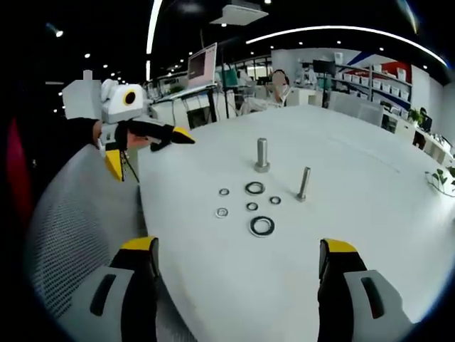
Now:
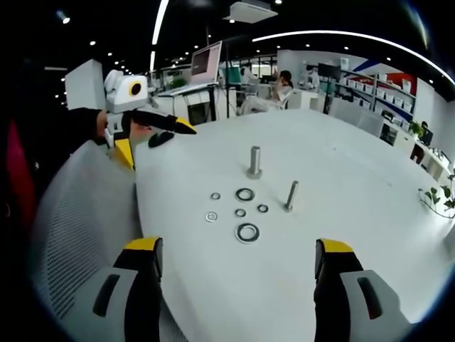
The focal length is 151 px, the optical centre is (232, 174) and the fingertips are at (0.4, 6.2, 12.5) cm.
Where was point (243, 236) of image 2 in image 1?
[258, 229]
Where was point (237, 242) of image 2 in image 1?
[251, 236]
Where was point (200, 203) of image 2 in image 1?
[209, 200]
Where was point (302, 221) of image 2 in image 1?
[317, 210]
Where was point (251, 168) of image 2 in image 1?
[258, 161]
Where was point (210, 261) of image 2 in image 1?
[224, 258]
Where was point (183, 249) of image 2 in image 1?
[192, 248]
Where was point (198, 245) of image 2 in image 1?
[209, 242]
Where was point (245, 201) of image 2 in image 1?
[256, 195]
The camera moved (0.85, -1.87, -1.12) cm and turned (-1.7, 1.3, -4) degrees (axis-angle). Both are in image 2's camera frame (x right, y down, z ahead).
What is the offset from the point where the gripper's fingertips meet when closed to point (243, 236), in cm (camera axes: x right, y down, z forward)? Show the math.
Match in image 1: (258, 229)
Lens distortion: small
Without the rotation = (258, 229) rotated by (1.7, -1.3, 4) degrees = (251, 225)
Shift in y = 225 − 236 = -11 px
Pixels from centre = 225 − 174 = 51 px
Depth = (focal length × move down − pixels from centre × move ahead) ÷ shift = (151 × (-1.87) − 51 × (-1.12)) ÷ (-11) = (-282.37 − (-57.12)) ÷ (-11) = -225.25 ÷ (-11) = 20.5 cm
Right of the camera ≈ 1.6 cm
Down from the camera ≈ 8.9 cm
From the fingertips = (right, down, depth) − fingertips = (1.6, 8.9, 20.5) − (0.4, 6.2, 12.5) = (1.2, 2.7, 8.0) cm
Between the fingers? no
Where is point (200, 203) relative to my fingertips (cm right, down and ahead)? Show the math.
Match in image 1: (209, 200)
Lens distortion: small
Without the rotation = (209, 200) rotated by (1.7, -1.3, 4) degrees = (204, 194)
Shift in y = 194 − 203 = -9 px, too small to triangulate
Depth ≈ 26.3 cm
Right of the camera ≈ -5.7 cm
Down from the camera ≈ 5.2 cm
From the fingertips = (right, down, depth) − fingertips = (-5.7, 5.2, 26.3) − (0.4, 6.2, 12.5) = (-6.1, -1.0, 13.8) cm
Between the fingers? no
